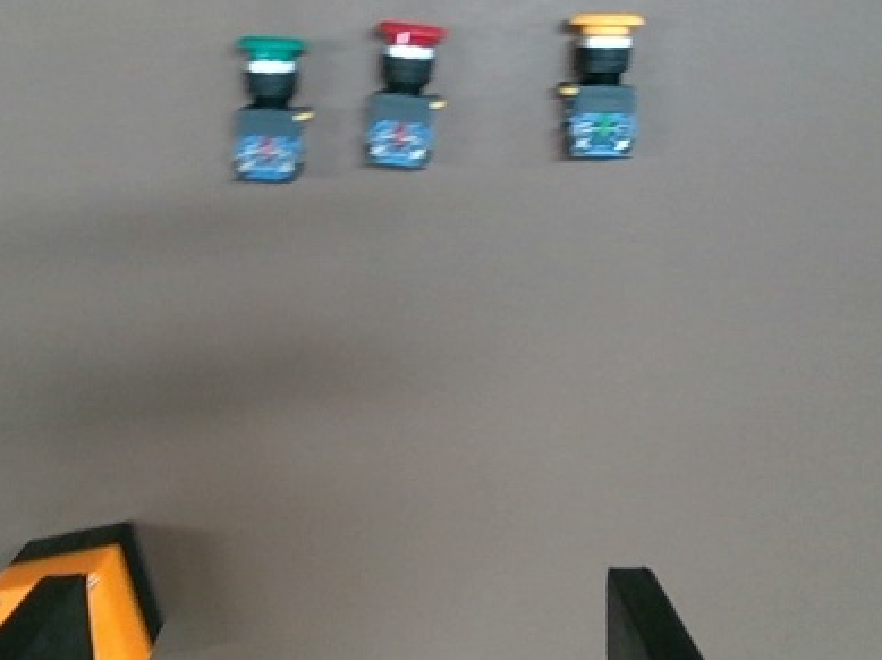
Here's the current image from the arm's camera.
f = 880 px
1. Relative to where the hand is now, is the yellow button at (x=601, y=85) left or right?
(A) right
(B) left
A
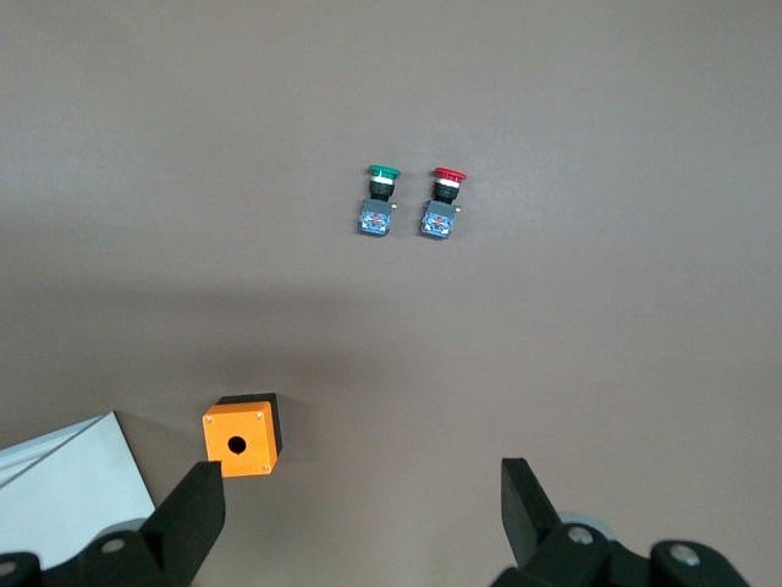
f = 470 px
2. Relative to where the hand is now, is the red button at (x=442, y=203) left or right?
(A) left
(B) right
B
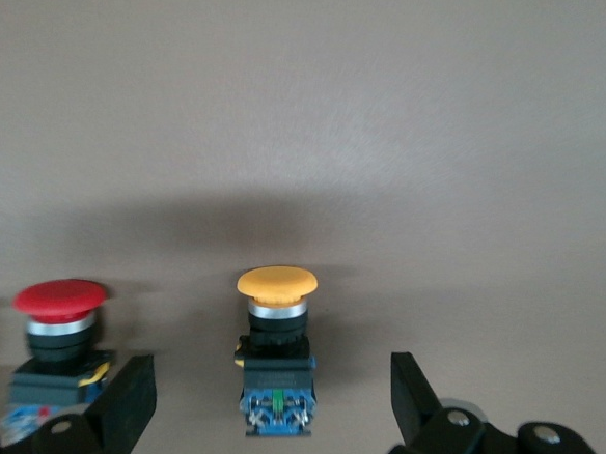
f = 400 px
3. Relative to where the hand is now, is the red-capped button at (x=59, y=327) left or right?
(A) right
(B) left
B
